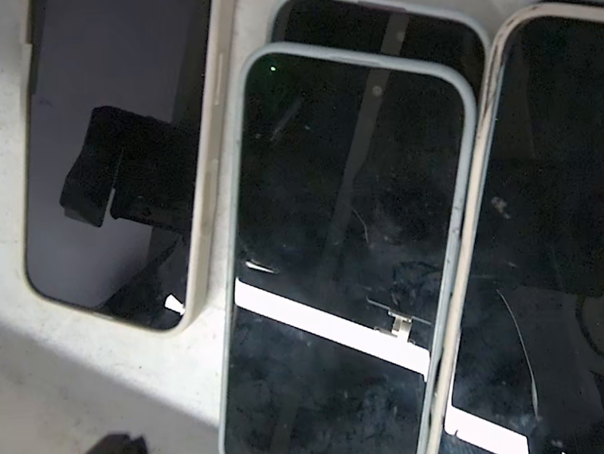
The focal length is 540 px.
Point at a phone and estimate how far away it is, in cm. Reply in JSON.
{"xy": [354, 129], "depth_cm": 17.1}
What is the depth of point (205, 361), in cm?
21.7
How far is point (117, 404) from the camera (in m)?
0.229
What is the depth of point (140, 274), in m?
0.205
